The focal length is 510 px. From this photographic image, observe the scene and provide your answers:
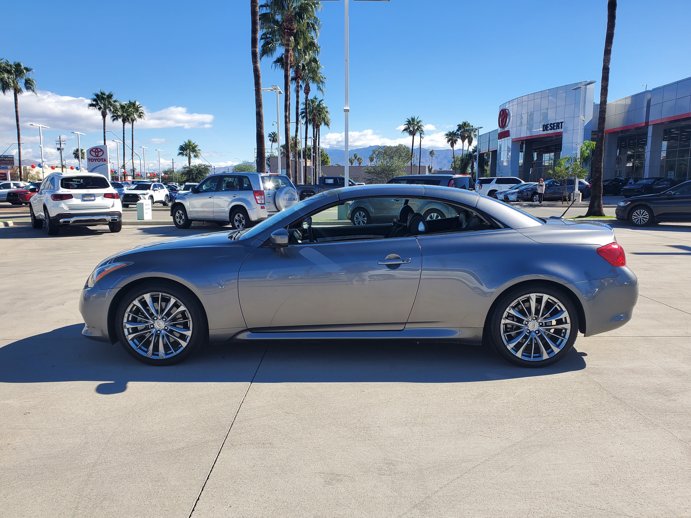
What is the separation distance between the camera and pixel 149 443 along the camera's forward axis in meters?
3.09

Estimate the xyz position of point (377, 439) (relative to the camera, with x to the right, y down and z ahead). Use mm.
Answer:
(196, 1112, 3129)

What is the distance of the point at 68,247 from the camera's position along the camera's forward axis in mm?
12095

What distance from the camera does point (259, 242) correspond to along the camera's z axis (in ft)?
14.1

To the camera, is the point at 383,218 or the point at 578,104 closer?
the point at 383,218

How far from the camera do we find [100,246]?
1221 cm

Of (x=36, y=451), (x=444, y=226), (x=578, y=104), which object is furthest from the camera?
(x=578, y=104)

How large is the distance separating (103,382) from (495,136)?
67.1 metres

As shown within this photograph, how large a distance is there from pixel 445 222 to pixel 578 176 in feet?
111

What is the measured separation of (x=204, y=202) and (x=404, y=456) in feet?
44.5

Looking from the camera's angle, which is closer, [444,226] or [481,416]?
[481,416]

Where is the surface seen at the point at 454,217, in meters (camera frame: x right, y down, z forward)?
(0.96, -0.36, 4.50)

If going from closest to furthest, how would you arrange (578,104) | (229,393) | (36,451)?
(36,451)
(229,393)
(578,104)

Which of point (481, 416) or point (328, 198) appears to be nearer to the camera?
point (481, 416)

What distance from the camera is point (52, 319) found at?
5848 mm

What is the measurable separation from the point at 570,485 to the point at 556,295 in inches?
73.6

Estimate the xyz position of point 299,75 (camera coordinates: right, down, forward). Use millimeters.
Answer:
(-3588, -14256, 39576)

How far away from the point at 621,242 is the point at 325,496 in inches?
484

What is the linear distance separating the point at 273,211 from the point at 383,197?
10450mm

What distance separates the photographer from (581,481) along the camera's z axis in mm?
2682

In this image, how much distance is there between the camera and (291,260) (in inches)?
165

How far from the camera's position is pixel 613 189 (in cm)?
4069

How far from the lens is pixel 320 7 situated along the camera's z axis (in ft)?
102
